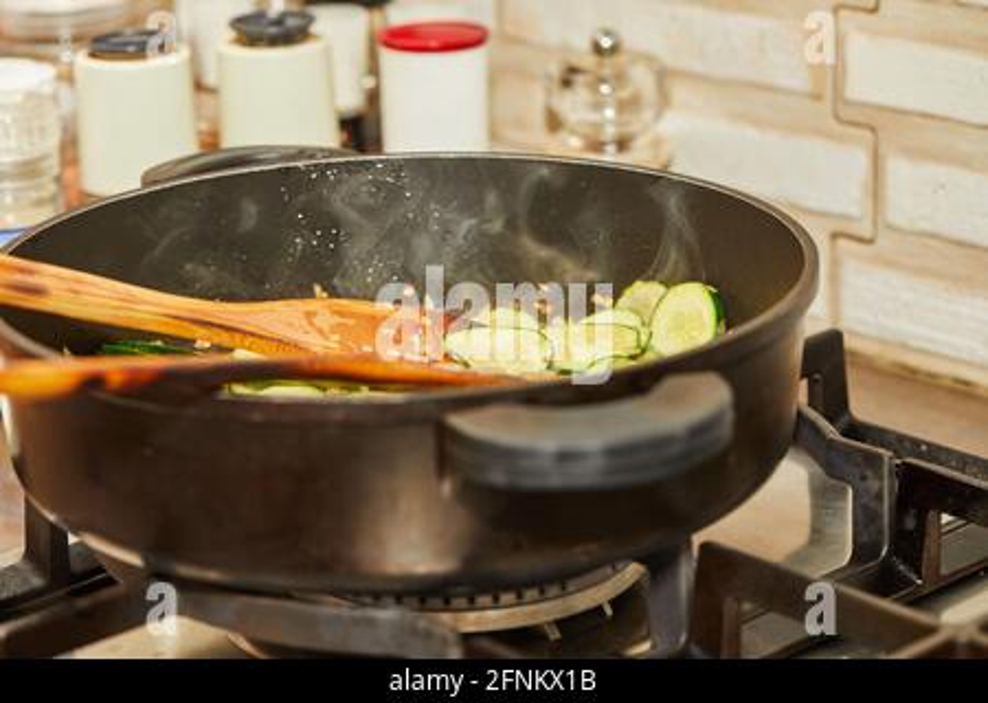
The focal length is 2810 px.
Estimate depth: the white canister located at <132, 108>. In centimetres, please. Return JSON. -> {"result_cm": 170.7}
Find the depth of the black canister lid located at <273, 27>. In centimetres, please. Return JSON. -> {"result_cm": 171.4}
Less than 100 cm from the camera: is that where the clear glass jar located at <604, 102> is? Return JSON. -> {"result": false}
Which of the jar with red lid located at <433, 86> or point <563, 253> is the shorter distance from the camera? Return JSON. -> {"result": "point <563, 253>"}
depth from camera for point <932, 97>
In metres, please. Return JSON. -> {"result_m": 1.525}
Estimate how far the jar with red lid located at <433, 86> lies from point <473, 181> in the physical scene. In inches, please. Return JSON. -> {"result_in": 12.6}
